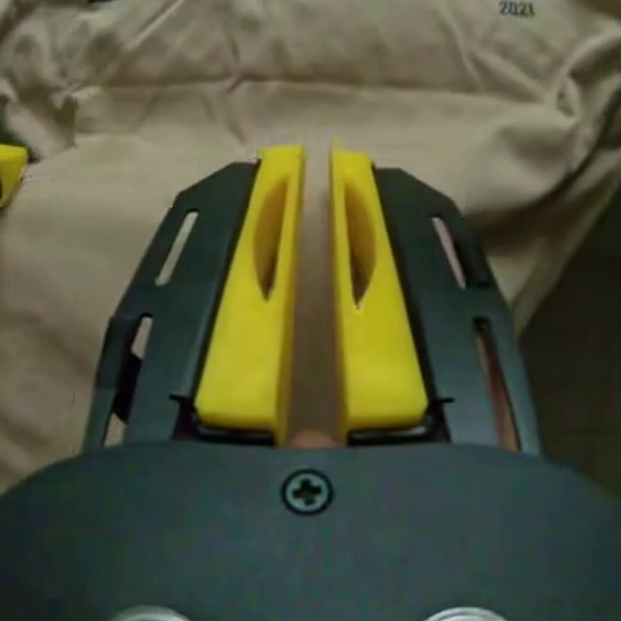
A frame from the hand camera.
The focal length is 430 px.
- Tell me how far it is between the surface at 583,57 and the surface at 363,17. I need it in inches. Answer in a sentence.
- Between the surface at 583,57 and the surface at 363,17, the distance is 6.1 inches.
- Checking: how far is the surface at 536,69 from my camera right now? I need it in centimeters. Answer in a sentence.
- Measured from the camera, the surface at 536,69 is 21.9 centimeters away.
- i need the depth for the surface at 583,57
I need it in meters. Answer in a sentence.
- The range from the camera to the surface at 583,57 is 0.204 meters.
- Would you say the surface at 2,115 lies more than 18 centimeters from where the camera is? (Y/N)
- Y
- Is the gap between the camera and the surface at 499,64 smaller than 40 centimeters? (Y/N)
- Y
